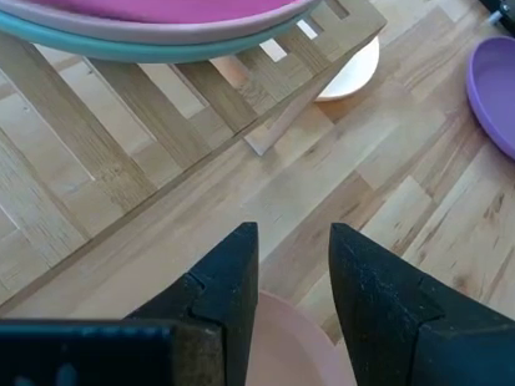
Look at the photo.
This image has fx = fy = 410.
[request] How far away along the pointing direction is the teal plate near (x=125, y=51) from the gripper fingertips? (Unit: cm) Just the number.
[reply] 4
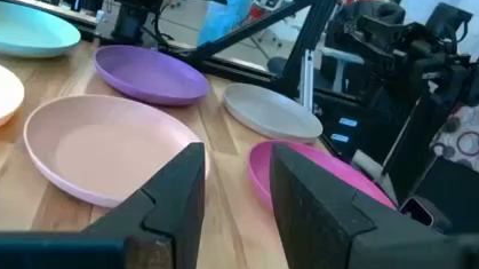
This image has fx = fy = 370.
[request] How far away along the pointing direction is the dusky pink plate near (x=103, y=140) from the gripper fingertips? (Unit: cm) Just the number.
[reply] 29
